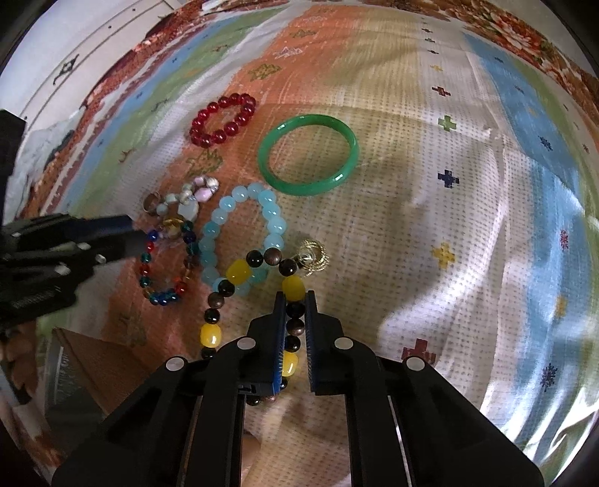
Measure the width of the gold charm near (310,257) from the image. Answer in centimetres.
1.8 centimetres, roughly.
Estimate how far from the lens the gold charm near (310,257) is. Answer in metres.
It's roughly 0.133 metres from the lens.
